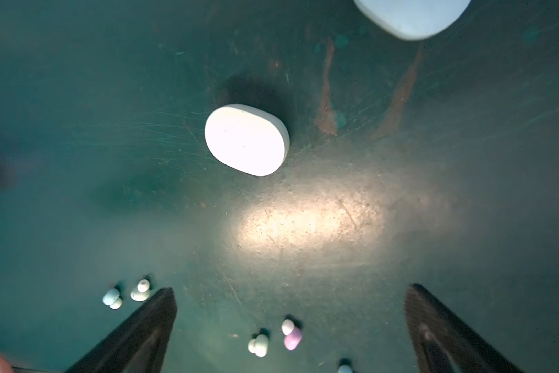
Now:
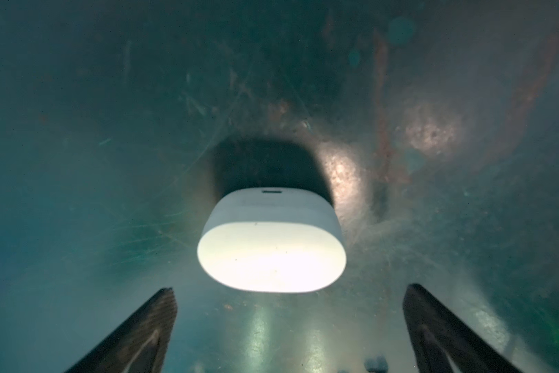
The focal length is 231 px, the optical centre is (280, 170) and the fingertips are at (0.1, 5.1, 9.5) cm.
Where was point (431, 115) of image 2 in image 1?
[352, 94]
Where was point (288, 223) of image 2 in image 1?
[259, 116]
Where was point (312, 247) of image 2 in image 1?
[269, 135]
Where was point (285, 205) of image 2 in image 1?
[261, 112]
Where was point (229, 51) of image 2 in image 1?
[260, 26]
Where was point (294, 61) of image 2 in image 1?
[288, 40]
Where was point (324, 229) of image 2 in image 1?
[277, 127]
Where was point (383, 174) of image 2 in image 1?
[321, 124]
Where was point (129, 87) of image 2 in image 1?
[205, 27]
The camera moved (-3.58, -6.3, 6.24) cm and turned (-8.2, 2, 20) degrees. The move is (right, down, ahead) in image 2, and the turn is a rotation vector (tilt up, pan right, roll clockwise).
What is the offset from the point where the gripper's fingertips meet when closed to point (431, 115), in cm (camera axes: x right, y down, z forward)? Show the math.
Same point in image 1: (352, 94)
Lens distortion: small
Corrected for the turn = (352, 94) rotated by (8.2, -2, -20) degrees = (310, 36)
Shift in x = 310 - 431 = -121 px
Pixels from centre = 310 - 280 = 30 px
Depth = (focal length * move right - pixels from centre * move ahead) / shift = (231 * (-3.58) - 30 * 6.24) / (-121) = (-826.98 - 187.2) / (-121) = -1014.18 / (-121) = 8.4 cm
Right of the camera ~ 5.4 cm
Down from the camera ~ -1.8 cm
From the fingertips = (right, down, depth) - fingertips = (5.4, -1.8, 8.4) - (0.1, 5.1, 9.5) = (5.3, -6.9, -1.1) cm
If I closed now, would that point be between the fingertips? no
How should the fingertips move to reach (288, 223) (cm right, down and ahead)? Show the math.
Same point in image 1: (259, 116)
Lens distortion: small
Corrected for the turn = (259, 116) rotated by (8.2, -2, -20) degrees = (226, 93)
Shift in y = 93 - 223 = -130 px
Pixels from centre = 93 - 170 = -77 px
Depth = (focal length * move down - pixels from centre * move ahead) / shift = (231 * (-6.3) - (-77) * 6.24) / (-130) = (-1455.3 - (-480.48)) / (-130) = -974.82 / (-130) = 7.5 cm
Right of the camera = (x - centre x) * depth / focal length = (288 - 280) * 7.5 / 231 = 0.3 cm
Down from the camera = (y - centre y) * depth / focal length = (223 - 170) * 7.5 / 231 = 1.7 cm
From the fingertips = (right, down, depth) - fingertips = (0.3, 1.7, 7.5) - (0.1, 5.1, 9.5) = (0.2, -3.4, -2.0) cm
If I closed now, would that point be between the fingertips? no
